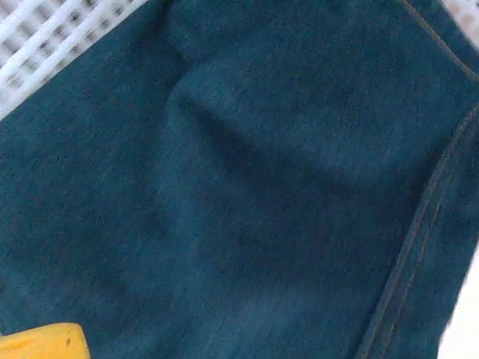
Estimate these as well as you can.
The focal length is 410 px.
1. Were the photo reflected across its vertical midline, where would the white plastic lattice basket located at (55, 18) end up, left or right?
Right
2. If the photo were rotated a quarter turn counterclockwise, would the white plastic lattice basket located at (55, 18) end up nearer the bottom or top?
Bottom
